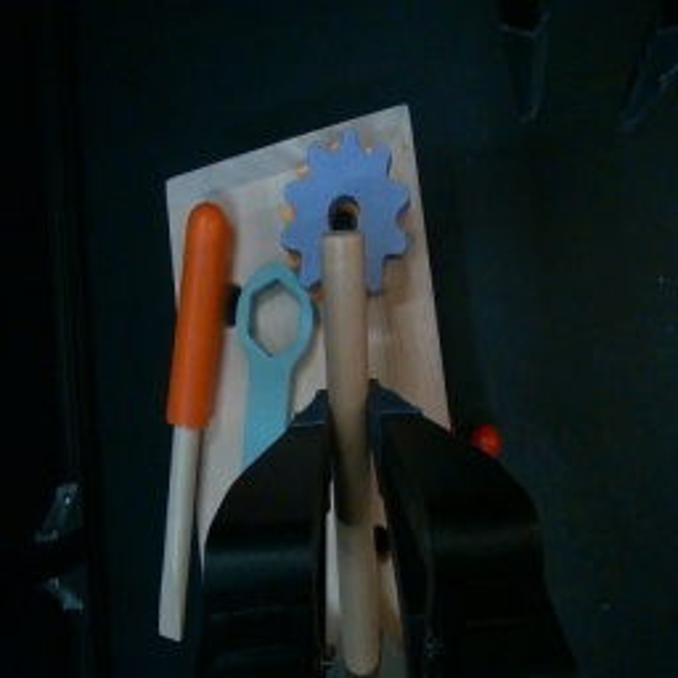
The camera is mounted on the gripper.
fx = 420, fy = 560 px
Where in the image do you see the orange-handled screwdriver, and how far from the camera (in centimeters)? If something is missing from the image, reply "can't see it".

column 194, row 332, 20.3 cm

is the light blue wrench at pixel column 276, row 332 more distant from the lens than the point at column 59, row 131
(Y/N)
If something is missing from the image, reply "can't see it".

N.

